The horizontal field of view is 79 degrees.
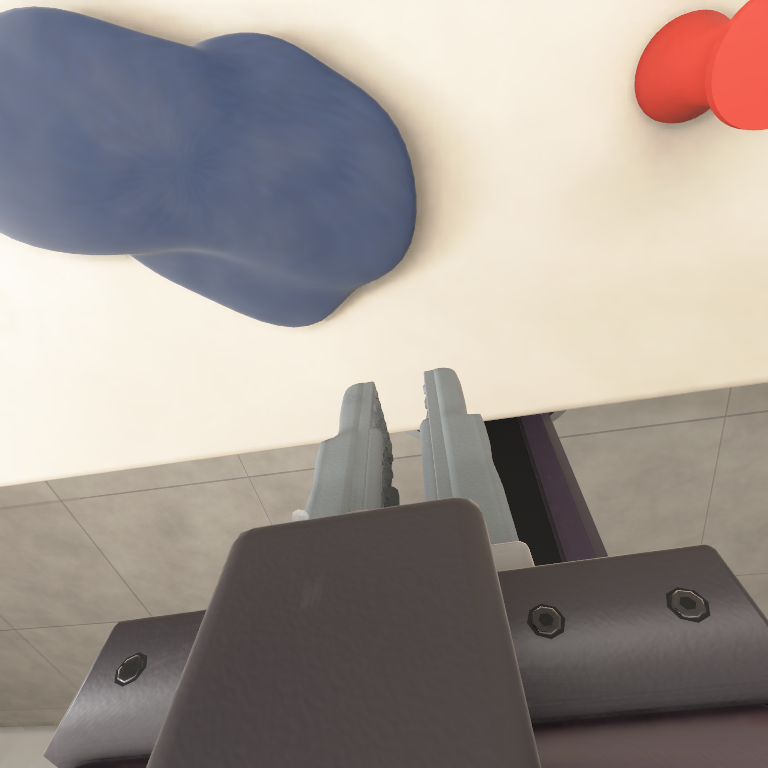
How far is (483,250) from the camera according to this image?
1.046 ft

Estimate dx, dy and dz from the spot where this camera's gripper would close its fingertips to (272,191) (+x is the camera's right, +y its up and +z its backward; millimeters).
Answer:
(-75, 126, -123)

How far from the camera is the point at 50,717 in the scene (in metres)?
2.52

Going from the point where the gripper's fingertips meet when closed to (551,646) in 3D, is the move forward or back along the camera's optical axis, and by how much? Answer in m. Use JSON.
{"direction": "back", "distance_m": 0.099}

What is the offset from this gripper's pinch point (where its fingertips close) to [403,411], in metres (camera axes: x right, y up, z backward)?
(0.009, -0.014, -0.235)

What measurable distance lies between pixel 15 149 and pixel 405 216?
9.55 inches

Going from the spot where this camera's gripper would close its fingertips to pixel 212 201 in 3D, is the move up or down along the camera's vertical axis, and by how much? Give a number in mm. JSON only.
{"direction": "up", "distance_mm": 123}

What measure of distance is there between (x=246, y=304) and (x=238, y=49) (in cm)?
15.5

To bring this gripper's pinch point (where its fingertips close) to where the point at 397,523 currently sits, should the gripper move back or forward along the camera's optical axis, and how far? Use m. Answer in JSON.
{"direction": "back", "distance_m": 0.105}

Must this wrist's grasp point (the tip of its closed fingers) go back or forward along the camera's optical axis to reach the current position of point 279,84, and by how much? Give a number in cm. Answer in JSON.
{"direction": "forward", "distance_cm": 9.7}

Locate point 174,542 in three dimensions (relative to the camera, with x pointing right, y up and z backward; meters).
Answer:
(-0.762, -0.576, -1.682)

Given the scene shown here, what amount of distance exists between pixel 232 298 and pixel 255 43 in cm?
15.8

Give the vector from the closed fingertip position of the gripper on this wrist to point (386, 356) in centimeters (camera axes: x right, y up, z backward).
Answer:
(-0.6, 3.1, -20.9)

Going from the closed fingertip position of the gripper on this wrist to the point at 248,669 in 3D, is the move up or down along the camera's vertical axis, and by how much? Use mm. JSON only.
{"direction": "down", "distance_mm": 17}

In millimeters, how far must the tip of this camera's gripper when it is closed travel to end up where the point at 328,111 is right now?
195

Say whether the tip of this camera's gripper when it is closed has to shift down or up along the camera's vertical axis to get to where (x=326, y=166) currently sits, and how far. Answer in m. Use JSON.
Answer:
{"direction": "up", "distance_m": 0.137}

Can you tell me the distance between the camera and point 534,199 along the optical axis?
0.30m

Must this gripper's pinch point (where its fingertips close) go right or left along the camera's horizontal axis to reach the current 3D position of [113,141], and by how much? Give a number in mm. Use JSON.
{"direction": "left", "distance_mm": 169}

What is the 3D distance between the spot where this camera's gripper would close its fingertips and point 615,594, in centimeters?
10.0

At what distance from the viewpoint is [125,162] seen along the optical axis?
11.06 inches
